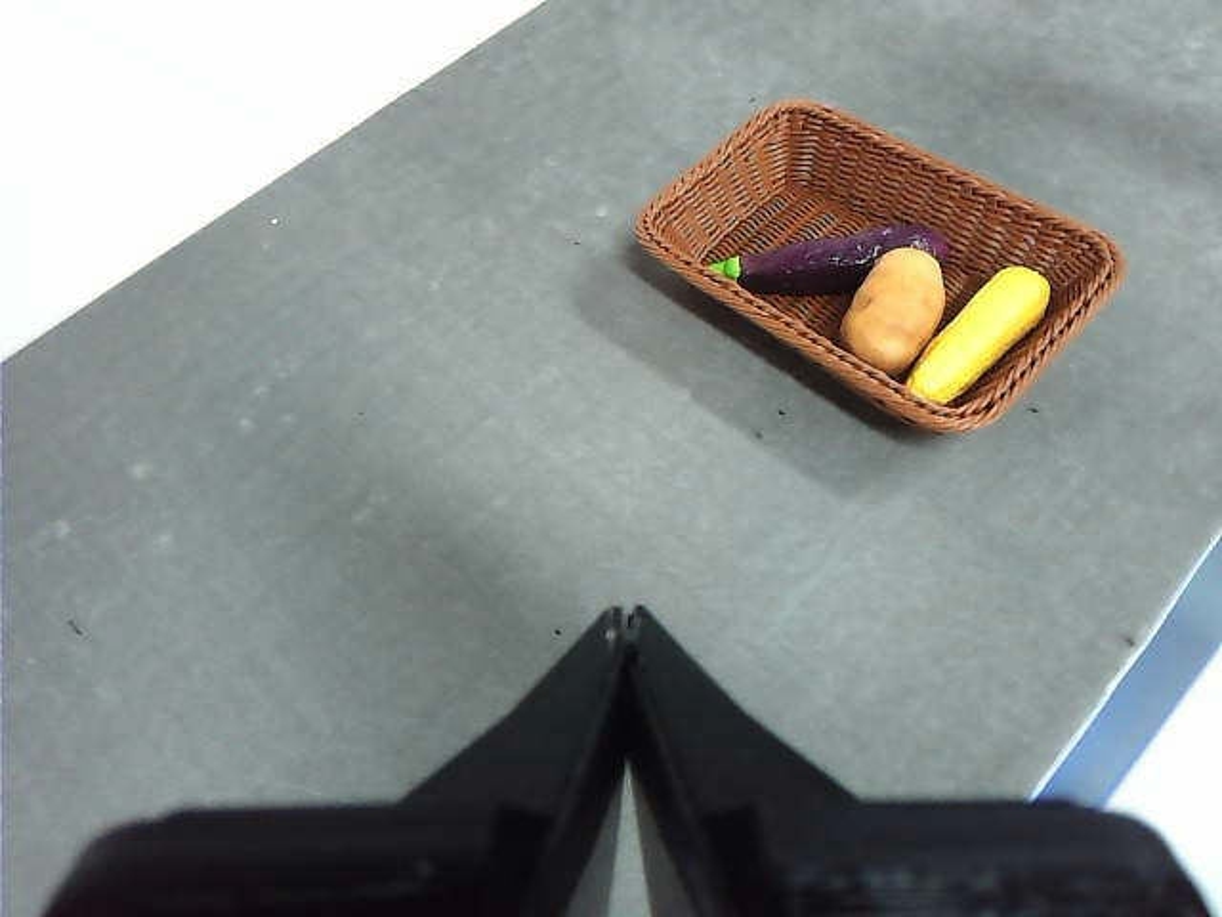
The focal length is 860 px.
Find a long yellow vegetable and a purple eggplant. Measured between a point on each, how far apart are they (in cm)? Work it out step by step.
Long yellow vegetable: at (978, 335), depth ≈ 54.3 cm
Purple eggplant: at (841, 258), depth ≈ 60.2 cm
Gap across the image ≈ 9.4 cm
Depth gap = 60.2 - 54.3 = 5.9 cm
Straight-line distance = √(gap across the image² + depth gap²) = √(9.4² + 5.9²) = 11.1 cm
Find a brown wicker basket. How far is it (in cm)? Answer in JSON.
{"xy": [745, 161], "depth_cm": 67.0}
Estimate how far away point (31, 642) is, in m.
0.578
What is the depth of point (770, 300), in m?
0.632
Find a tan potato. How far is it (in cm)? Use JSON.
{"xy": [896, 312], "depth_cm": 54.7}
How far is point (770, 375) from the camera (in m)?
0.619
